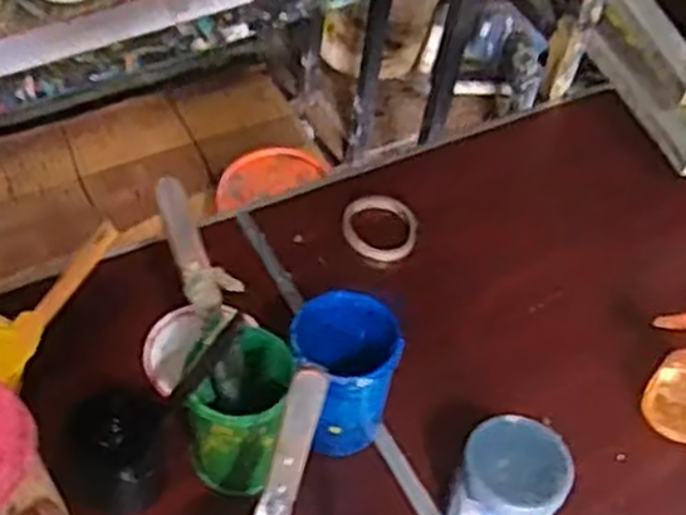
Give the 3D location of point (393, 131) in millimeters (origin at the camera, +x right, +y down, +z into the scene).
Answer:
(106, -271, 2040)

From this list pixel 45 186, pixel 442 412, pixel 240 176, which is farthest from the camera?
pixel 45 186

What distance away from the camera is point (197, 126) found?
1935 millimetres

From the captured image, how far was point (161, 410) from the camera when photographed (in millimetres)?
856

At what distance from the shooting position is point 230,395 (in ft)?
2.772

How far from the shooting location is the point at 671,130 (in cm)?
110.9

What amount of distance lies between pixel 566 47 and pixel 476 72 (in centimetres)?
79.3

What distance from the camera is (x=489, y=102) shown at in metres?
2.014

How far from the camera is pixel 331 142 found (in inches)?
78.18

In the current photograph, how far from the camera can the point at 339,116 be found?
6.422 ft

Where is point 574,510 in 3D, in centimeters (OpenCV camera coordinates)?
(22.1, 24.5, 89.0)

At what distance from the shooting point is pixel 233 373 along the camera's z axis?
83.7cm

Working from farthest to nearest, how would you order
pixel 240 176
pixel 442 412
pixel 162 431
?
pixel 240 176
pixel 442 412
pixel 162 431

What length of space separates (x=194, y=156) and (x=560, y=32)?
2.946 feet

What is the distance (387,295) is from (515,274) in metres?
0.162

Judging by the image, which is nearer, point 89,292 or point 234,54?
point 89,292

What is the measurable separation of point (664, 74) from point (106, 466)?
0.756 meters

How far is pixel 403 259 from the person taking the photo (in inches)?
42.38

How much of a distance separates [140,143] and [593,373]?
116.9cm

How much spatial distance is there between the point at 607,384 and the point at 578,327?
77mm

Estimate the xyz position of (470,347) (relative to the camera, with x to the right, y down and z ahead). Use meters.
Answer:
(0.135, 0.098, 0.995)

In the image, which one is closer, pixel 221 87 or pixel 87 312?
pixel 87 312

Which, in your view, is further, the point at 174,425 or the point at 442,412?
the point at 442,412
